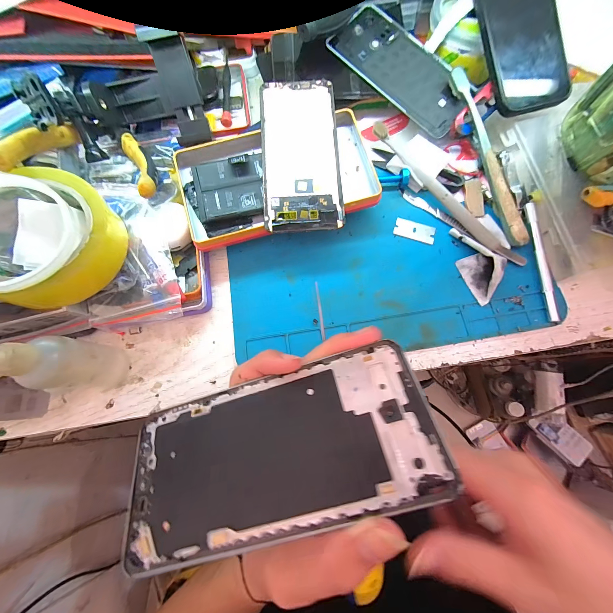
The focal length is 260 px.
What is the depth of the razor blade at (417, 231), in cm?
25.6
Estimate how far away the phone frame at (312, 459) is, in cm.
13.2
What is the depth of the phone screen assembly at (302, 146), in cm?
24.1
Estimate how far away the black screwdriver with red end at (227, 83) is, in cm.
28.8
